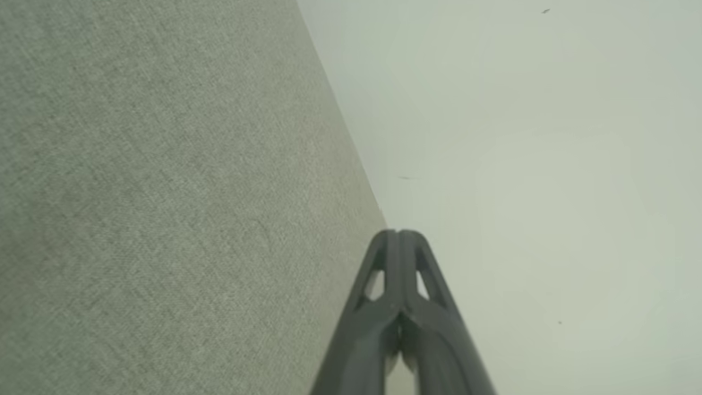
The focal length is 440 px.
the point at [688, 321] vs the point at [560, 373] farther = point at [560, 373]
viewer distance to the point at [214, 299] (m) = 0.200
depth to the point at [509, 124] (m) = 0.599
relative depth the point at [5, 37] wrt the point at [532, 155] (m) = -0.476
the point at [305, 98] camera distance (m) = 0.355
